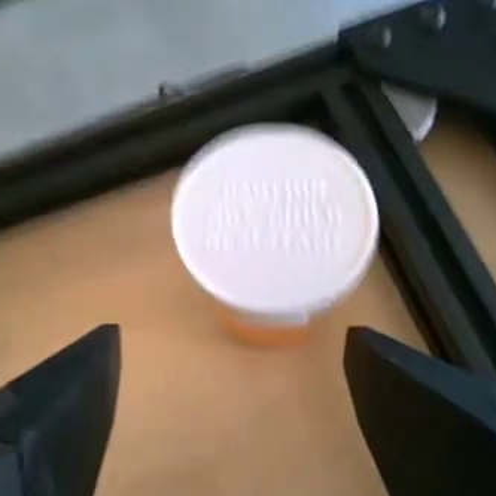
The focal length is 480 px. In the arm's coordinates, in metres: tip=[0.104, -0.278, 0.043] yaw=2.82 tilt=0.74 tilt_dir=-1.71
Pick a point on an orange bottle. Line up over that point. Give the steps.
Orange bottle: pixel (276, 231)
Where the gripper would land: (245, 378)
Offset right in the picture ≈ 0.011 m
Offset up in the picture ≈ 0.023 m
Picture right, in the arm's axes = (cos(yaw), sin(yaw)) = (cos(2.82), sin(2.82)) = (-0.949, 0.316)
Picture up, in the arm's axes = (-sin(yaw), cos(yaw)) = (-0.316, -0.949)
Move = offset right * picture right + offset up * picture up = 0.011 * (-0.949, 0.316) + 0.023 * (-0.316, -0.949) = (-0.018, -0.018) m
Target = tip + move = (0.104, -0.278) + (-0.018, -0.018) = (0.086, -0.296) m
Distance to move = sqrt((-0.018)^2 + (-0.018)^2) = 0.025 m
Lined up already (within 0.02 m)? 0.025 >= 0.02, so no
